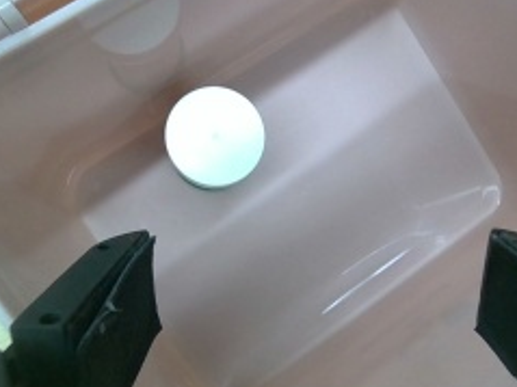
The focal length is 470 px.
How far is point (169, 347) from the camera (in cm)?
24.1
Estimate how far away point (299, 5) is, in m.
0.249
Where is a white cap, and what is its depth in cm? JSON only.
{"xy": [215, 137], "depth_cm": 18.8}
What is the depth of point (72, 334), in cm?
6.6
